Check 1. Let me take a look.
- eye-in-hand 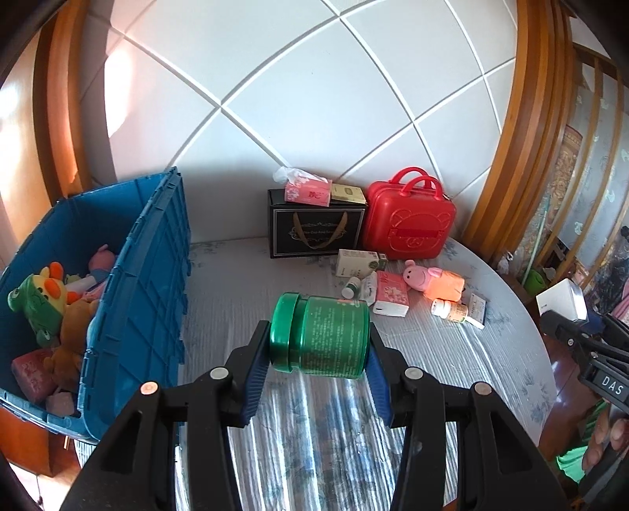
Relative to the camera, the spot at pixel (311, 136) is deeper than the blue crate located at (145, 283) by 0.36 m.
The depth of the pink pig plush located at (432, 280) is 0.61 m.
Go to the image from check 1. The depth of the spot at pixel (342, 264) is 0.67 m.
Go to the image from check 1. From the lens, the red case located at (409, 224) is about 0.67 m away.
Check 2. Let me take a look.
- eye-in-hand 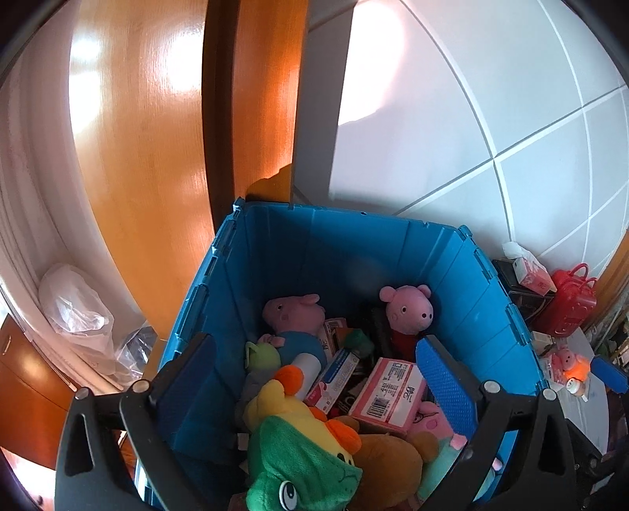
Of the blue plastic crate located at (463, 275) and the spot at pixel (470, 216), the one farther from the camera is the spot at pixel (470, 216).
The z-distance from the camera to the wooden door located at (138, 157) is 0.27 m.
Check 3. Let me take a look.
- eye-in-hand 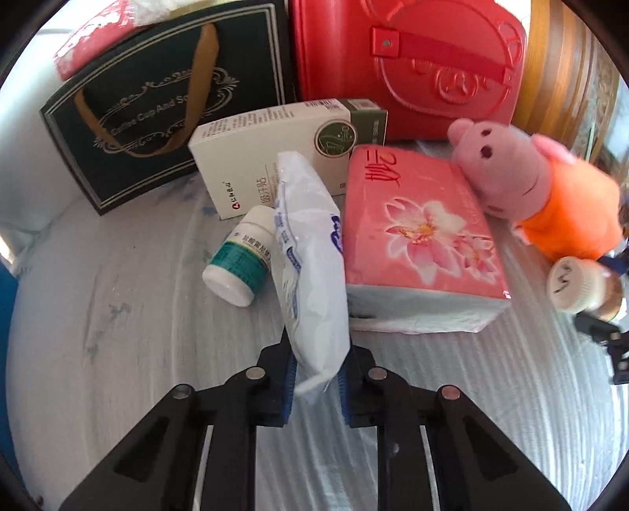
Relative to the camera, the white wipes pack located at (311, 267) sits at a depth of 0.08 m.
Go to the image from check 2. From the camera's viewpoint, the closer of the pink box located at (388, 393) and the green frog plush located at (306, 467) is the green frog plush.
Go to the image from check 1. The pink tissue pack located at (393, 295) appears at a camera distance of 0.59 m.
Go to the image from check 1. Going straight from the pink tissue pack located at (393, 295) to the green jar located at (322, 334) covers 0.53 m.
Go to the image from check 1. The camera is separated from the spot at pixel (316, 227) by 0.68 m.
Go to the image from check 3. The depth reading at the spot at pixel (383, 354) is 0.13 m.
